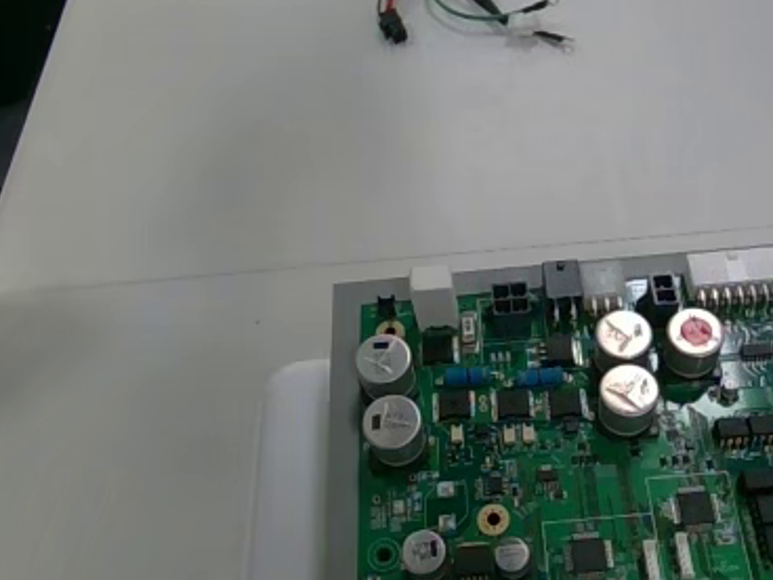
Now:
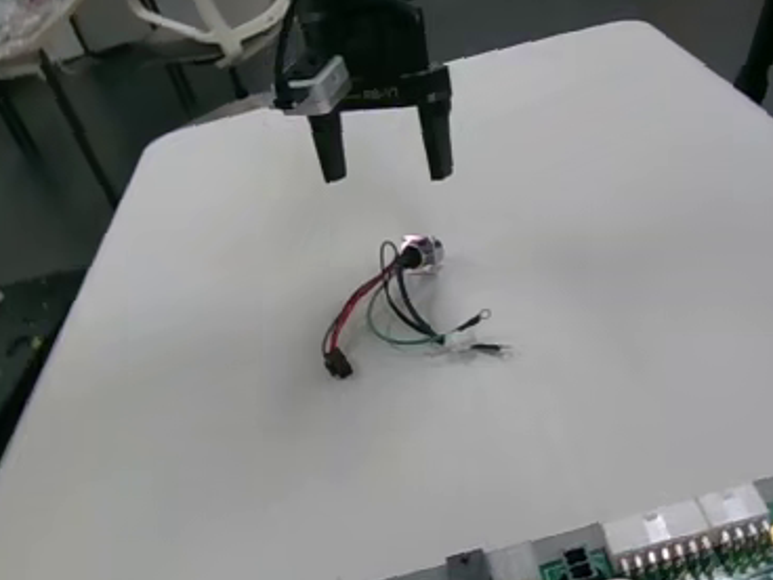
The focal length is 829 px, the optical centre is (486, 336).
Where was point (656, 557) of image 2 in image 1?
[730, 294]
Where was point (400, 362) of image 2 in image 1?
[458, 36]
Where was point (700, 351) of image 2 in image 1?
[766, 82]
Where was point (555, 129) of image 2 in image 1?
out of view
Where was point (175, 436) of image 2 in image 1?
[223, 76]
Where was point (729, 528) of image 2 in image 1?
out of view
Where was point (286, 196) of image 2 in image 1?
out of view
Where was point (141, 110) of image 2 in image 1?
out of view
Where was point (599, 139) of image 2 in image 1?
out of view
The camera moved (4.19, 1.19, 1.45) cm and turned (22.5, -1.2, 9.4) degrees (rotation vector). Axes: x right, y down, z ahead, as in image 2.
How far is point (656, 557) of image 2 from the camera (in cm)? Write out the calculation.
Same point in image 1: (730, 294)
Lens distortion: small
Corrected for the turn = (730, 294) rotated by (-22.5, 1.2, -9.4) degrees = (779, 586)
Disparity in x = 779 − 656 = 123 px
Pixels from centre = 779 − 486 = 293 px
Depth = (focal length × move right − pixels from centre × move ahead) / disparity = (829 × 4.19 − 293 × 1.45) / 123 = (3473.51 − 424.85) / 123 = 3048.66 / 123 = 24.8 cm
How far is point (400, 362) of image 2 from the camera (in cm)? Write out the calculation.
Same point in image 1: (458, 36)
Lens distortion: small
Corrected for the turn = (458, 36) rotated by (-22.5, 1.2, -9.4) degrees = (457, 379)
Disparity in x = 457 − 400 = 57 px
Pixels from centre = 457 − 486 = -29 px
Depth = (focal length × move right − pixels from centre × move ahead) / disparity = (829 × 4.19 − (-29) × 1.45) / 57 = (3473.51 − (-42.05)) / 57 = 3515.56 / 57 = 61.7 cm
